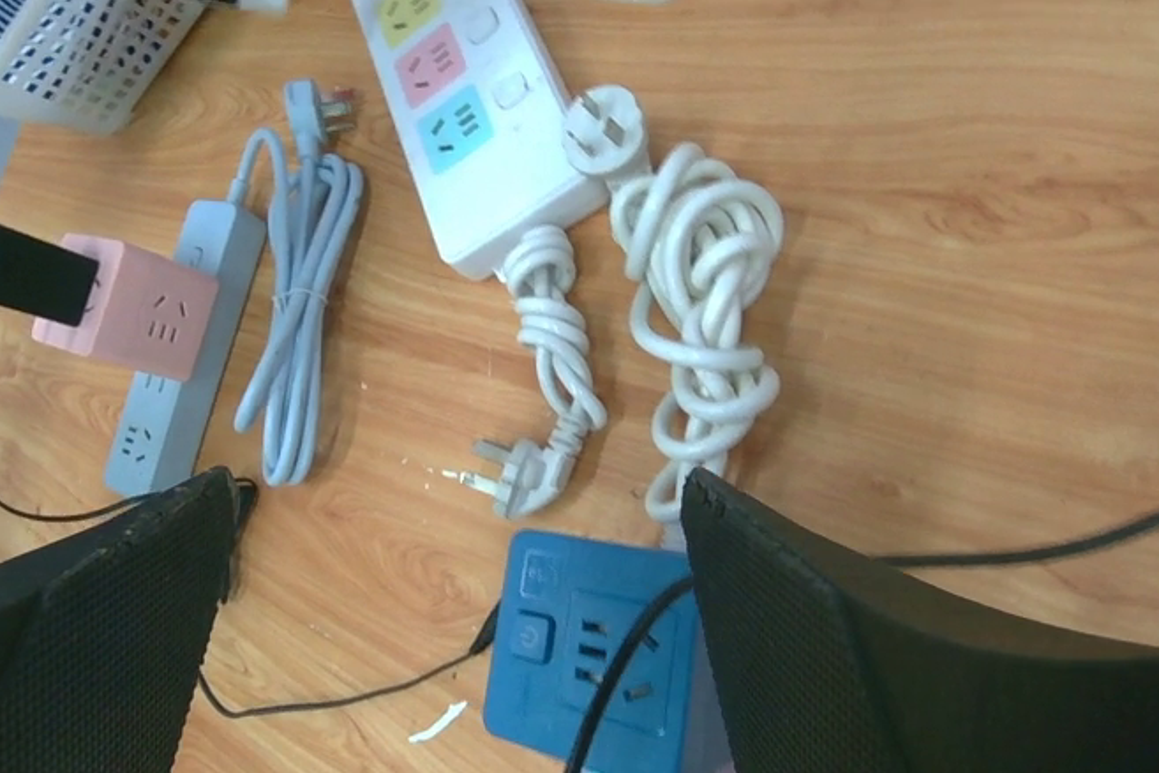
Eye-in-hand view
Taking horizontal pixel position as a number rising toward the right, does the pink socket block at pixel <143, 325> score higher than the plug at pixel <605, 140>?
=> no
With a dark bar growing down from the image's top, would the pink socket block at pixel <143, 325> stay uncovered longer than the plug?
=> yes
Relative to the black adapter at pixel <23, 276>, is steering to the left a move away from or toward it?
=> toward
If the robot turns its camera a little to the right, does the black adapter move toward the middle of the view?
=> no
Should I advise someone starting from the pink socket block at pixel <143, 325> to search to the right in the image for the plug?
=> yes
